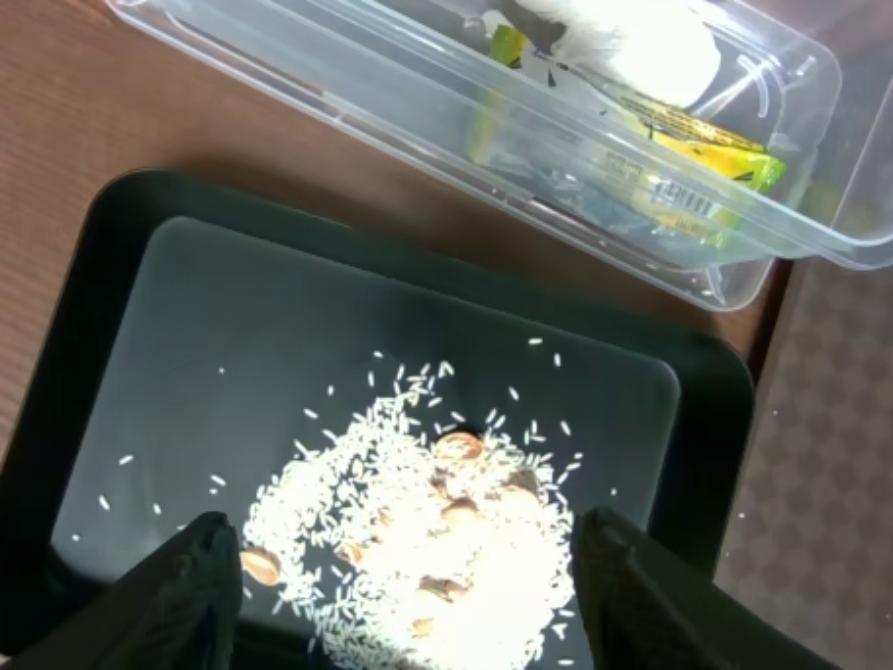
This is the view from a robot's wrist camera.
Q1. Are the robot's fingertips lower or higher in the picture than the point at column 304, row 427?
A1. The robot's fingertips are lower in the picture.

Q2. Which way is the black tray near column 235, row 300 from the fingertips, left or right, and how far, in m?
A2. For the black tray near column 235, row 300: 0.072 metres left.

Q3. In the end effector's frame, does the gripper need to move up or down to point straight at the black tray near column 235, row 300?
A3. Move the gripper down.

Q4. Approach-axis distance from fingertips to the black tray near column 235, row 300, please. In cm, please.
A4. About 18.3 centimetres along the axis.

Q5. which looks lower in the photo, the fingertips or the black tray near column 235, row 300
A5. In the photo, the fingertips appear lower than the black tray near column 235, row 300.

